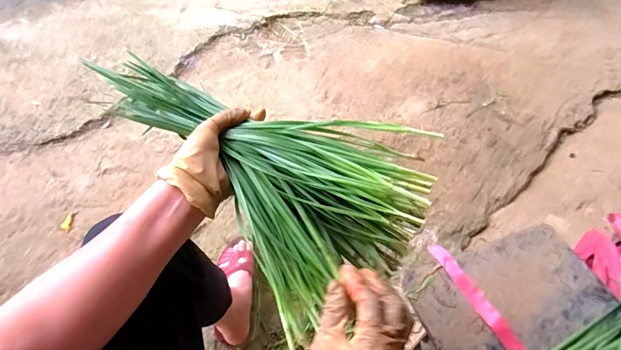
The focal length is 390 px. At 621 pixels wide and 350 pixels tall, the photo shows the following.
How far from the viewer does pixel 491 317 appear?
51.8cm

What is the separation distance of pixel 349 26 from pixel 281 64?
313mm

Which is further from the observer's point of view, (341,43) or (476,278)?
(341,43)

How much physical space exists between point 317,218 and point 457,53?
42.24 inches

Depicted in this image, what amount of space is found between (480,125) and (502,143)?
7.4 cm

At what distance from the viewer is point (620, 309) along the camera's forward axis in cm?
52.7

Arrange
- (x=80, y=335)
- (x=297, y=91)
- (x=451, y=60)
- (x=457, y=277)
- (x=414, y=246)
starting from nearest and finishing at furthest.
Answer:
(x=80, y=335)
(x=457, y=277)
(x=414, y=246)
(x=297, y=91)
(x=451, y=60)

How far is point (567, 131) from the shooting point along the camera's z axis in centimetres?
115.5

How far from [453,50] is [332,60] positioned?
0.384 metres

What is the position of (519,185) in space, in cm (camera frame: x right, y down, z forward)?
(52.0, 2.8, 101.8)

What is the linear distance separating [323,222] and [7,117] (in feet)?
3.220

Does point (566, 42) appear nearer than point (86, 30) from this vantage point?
No

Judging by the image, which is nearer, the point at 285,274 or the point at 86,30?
the point at 285,274

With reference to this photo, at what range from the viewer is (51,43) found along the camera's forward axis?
44.50 inches

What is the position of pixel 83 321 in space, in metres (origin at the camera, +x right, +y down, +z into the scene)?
(-0.182, 0.117, 0.297)

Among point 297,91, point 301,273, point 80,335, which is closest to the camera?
point 80,335

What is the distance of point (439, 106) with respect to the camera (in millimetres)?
1119

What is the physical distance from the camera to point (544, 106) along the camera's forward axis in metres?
1.166

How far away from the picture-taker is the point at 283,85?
1.135 m

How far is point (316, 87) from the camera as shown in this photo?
113.3 cm

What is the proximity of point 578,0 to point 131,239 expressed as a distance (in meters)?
1.772

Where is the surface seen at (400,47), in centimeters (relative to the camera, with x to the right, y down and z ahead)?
(27.9, -39.7, 127.1)

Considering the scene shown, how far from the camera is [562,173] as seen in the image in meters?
1.072
